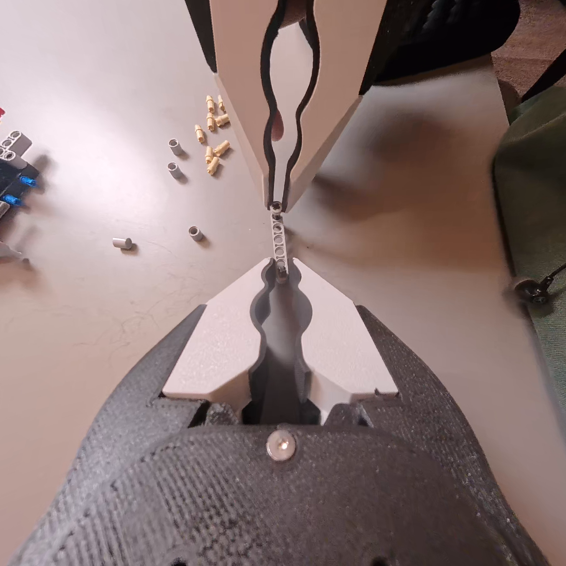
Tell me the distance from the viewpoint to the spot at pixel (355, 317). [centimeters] It's roughly 9.0 cm from the lens.
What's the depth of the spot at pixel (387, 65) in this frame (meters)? Roughly 0.193 m from the viewpoint.
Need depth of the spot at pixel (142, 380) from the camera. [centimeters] It's roughly 6.7 cm from the lens.
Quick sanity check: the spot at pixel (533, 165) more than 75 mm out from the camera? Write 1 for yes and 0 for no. 1
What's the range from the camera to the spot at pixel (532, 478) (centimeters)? It's roughly 12.7 cm from the lens.
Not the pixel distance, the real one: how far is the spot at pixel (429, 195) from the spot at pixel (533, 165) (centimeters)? It comes to 5.7 cm.
